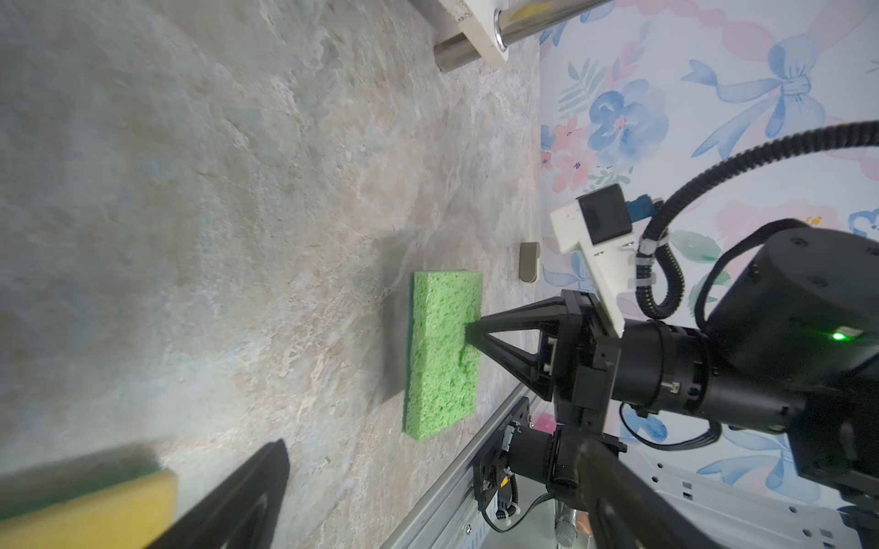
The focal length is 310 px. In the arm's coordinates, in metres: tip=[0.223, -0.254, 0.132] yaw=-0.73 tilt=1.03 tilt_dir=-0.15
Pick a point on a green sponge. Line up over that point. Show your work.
Green sponge: at (442, 351)
Spot straight below the gripper: (241, 388)
Error right in the image ≈ 0.117 m
Error up in the image ≈ 0.006 m
Image right, in the arm's axes = (cos(yaw), sin(yaw)) = (cos(-0.73), sin(-0.73)) = (0.745, -0.667)
Image up, in the arm's axes = (-sin(yaw), cos(yaw)) = (0.667, 0.745)
Move = error right × image right + error up × image up = 0.117 × (0.745, -0.667) + 0.006 × (0.667, 0.745) = (0.091, -0.074) m
Goal = tip + move = (0.223, -0.254) + (0.091, -0.074) = (0.314, -0.328) m
Distance to move = √(0.091² + (-0.074)²) = 0.117 m
Lined up before the move (within 0.02 m)? 0.117 ≥ 0.02, so no
